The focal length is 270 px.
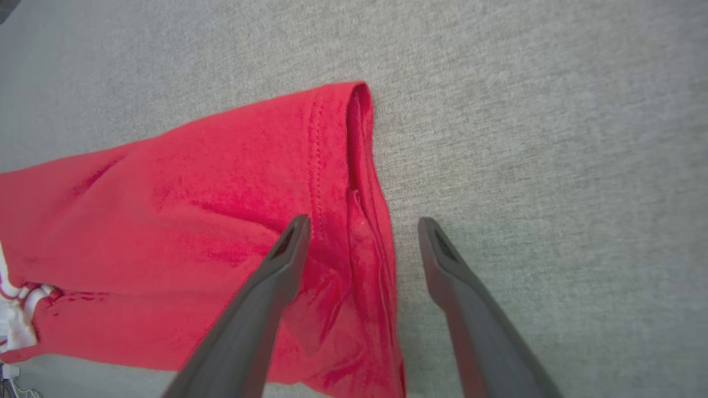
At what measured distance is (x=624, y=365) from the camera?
0.293 ft

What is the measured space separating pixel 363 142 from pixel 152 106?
0.468 feet

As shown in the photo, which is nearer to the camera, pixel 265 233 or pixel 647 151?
pixel 647 151

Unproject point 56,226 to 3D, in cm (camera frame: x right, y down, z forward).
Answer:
(-20.8, 2.0, 18.0)

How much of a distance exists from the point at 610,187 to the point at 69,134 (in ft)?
1.074

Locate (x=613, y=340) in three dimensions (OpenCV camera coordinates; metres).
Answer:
(0.091, 0.050, 0.090)

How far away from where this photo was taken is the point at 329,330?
0.385 ft

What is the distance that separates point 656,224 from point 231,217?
16.7 centimetres

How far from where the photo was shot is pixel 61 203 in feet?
0.590

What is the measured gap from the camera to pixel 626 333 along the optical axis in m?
0.089

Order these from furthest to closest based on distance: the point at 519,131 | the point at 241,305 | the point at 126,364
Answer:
1. the point at 126,364
2. the point at 519,131
3. the point at 241,305

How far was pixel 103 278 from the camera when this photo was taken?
17.0 centimetres

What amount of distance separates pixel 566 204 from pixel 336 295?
9.4 centimetres

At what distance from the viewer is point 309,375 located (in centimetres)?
12.3

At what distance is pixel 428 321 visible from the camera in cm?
11.1

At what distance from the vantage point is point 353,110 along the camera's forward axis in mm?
112

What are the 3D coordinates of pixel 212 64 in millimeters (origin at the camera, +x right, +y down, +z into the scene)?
(-79, -74, 148)

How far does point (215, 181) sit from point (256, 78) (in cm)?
5.6

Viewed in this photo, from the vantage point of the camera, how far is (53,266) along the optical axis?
0.186m

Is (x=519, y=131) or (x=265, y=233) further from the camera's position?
(x=265, y=233)

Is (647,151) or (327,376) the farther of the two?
(327,376)

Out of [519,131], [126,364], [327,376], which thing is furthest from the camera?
[126,364]
